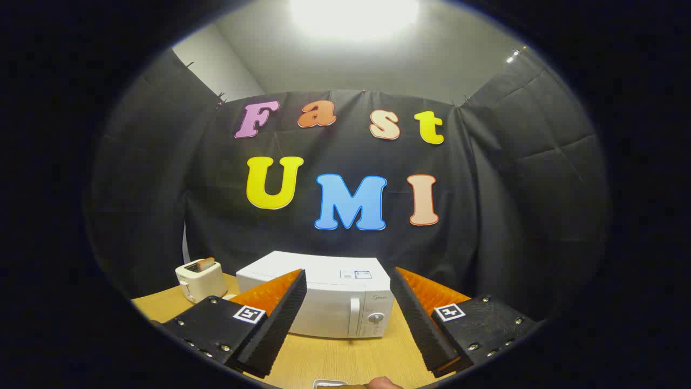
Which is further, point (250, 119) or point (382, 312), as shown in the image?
point (250, 119)

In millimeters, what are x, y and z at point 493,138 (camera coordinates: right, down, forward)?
(796, -403, 671)

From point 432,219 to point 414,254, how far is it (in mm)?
226

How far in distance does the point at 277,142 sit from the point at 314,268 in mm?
814

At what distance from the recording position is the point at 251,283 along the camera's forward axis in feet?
1.07

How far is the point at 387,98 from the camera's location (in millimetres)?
1001

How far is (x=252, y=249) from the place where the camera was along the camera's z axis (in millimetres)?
777

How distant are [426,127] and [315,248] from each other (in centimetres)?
104.0

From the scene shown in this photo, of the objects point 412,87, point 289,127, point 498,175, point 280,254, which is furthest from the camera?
point 412,87

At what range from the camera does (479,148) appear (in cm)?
77.5

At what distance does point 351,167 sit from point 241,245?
29.32 inches

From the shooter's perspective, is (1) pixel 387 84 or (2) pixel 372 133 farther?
(1) pixel 387 84

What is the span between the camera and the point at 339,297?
1.087ft

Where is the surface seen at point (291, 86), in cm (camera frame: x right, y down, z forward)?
(-71.5, -161.0, 162.2)

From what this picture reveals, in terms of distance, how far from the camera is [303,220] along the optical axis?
826mm

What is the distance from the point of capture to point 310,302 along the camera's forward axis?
1.076ft

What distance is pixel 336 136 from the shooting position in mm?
913

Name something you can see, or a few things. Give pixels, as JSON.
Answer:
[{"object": "wooden table", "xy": [334, 359]}]
